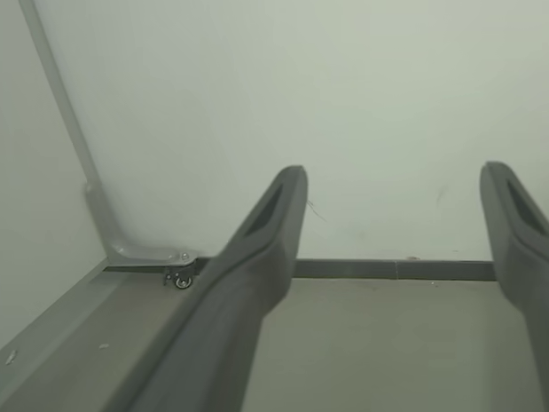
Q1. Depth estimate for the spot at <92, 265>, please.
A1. 105.8 centimeters

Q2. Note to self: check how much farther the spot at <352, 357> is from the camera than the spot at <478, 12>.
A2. 16.6 centimeters

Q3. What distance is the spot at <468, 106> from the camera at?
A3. 67.8 centimeters

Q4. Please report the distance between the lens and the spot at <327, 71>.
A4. 75.4 centimeters

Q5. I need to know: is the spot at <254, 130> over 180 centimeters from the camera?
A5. no

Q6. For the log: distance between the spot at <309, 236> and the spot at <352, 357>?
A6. 27.2 centimeters

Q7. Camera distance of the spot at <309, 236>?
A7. 93.9 centimeters

